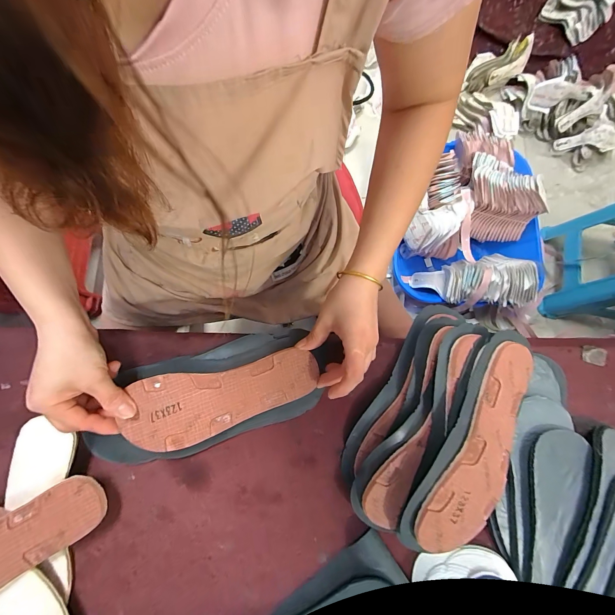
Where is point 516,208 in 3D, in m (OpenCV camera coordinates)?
(0.657, -0.313, 0.878)

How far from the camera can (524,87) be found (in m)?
1.149

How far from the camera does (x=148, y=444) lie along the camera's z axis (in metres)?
0.308

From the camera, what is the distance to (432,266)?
3.557 feet

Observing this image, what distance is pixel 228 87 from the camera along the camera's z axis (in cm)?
15.1

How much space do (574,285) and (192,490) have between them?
4.343ft

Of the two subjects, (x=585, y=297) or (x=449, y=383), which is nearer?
(x=449, y=383)

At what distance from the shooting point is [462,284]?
0.830 m

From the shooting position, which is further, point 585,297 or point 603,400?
point 585,297

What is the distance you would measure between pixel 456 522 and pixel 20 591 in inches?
17.60

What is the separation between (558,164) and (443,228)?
0.844 metres

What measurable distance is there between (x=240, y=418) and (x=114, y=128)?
0.928 feet

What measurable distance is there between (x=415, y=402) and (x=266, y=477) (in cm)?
19.7

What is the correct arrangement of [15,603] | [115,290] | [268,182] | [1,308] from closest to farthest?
[268,182] < [15,603] < [115,290] < [1,308]

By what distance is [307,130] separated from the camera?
0.190 meters

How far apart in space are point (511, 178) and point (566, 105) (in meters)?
0.613

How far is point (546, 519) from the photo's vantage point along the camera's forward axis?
299mm

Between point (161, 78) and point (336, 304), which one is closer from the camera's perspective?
point (161, 78)

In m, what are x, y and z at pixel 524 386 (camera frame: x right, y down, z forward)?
(0.242, 0.089, 0.312)

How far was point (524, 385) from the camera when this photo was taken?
311 mm

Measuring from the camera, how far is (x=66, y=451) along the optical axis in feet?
1.095

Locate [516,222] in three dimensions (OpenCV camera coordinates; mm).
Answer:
(707, -287, 941)

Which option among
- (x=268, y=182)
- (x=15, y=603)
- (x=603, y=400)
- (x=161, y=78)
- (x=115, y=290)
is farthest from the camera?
(x=115, y=290)
